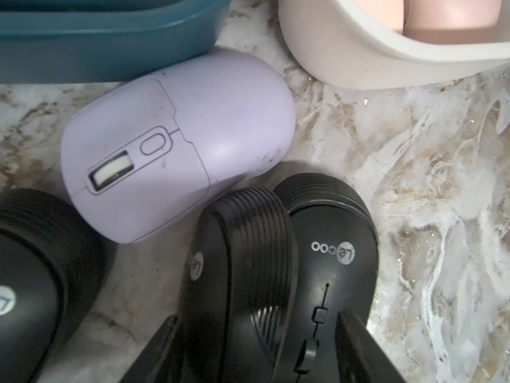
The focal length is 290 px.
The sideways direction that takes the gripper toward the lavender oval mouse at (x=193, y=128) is left.
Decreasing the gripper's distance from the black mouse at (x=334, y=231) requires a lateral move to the right.
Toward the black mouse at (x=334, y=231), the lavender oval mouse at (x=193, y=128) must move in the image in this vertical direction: down.
